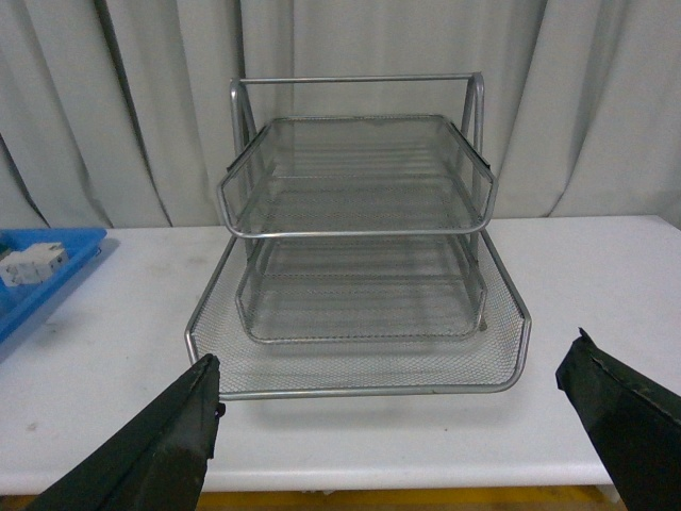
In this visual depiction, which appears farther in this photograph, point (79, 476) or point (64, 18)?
point (64, 18)

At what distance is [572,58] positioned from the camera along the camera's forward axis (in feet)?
1.894

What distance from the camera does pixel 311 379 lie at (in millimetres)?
322

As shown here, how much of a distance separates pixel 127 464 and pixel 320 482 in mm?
322

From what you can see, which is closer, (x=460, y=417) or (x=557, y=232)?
(x=460, y=417)

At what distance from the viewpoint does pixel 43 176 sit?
67.8 cm

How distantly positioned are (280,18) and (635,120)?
0.527 m

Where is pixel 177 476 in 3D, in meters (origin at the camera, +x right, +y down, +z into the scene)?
(-0.031, 0.040, 0.078)

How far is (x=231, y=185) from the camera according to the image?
458 millimetres

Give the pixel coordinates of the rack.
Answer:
[362,213]

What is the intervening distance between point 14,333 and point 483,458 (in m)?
0.556

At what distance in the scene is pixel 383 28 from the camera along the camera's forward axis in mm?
572

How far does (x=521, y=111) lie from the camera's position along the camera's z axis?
0.629 metres

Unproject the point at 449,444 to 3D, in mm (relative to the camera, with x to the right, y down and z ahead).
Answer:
(95, 161, 370)

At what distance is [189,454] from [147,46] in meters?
0.643

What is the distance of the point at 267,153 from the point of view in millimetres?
664

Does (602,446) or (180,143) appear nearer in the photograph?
(602,446)

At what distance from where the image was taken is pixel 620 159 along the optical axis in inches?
25.47
